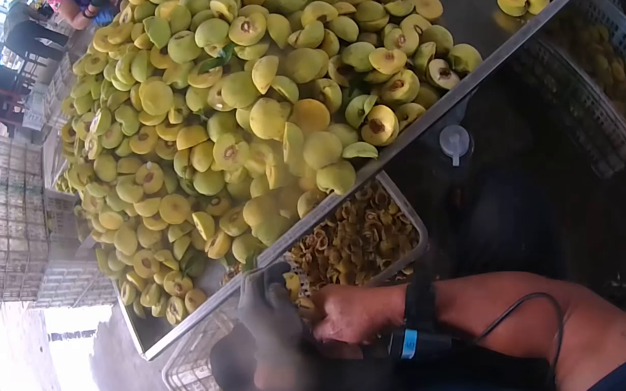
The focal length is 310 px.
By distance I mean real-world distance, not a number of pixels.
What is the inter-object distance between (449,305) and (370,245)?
403mm

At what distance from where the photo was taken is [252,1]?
469 mm

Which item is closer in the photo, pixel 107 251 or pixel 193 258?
pixel 193 258

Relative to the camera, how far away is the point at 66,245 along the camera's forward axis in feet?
2.796

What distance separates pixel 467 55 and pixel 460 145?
214mm

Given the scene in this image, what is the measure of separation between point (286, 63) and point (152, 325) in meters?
0.625

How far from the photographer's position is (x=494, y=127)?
2.491ft

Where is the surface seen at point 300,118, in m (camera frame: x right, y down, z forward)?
(-0.019, -0.115, 0.459)

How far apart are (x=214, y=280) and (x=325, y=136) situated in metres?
0.362

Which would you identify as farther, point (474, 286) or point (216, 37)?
point (216, 37)

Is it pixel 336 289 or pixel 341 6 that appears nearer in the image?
pixel 336 289

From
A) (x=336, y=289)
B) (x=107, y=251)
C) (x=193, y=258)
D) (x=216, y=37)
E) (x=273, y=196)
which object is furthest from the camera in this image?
(x=107, y=251)

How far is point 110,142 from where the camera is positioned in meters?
0.523

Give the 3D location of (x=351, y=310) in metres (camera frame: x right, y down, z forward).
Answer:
(0.044, 0.131, 0.340)

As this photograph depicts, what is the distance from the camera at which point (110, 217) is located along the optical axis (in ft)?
1.841

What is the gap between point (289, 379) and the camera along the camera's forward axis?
0.385 metres

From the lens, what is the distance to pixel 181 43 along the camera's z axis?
0.435 meters

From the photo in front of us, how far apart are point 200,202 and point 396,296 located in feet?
1.354

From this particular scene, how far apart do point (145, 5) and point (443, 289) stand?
732 millimetres

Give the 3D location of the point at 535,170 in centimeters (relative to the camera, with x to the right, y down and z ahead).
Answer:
(62.0, -7.6, 71.6)

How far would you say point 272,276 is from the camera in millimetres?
381

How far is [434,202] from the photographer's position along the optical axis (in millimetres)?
780

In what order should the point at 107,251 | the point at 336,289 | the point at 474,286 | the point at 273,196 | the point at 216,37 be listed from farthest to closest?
1. the point at 107,251
2. the point at 273,196
3. the point at 216,37
4. the point at 336,289
5. the point at 474,286
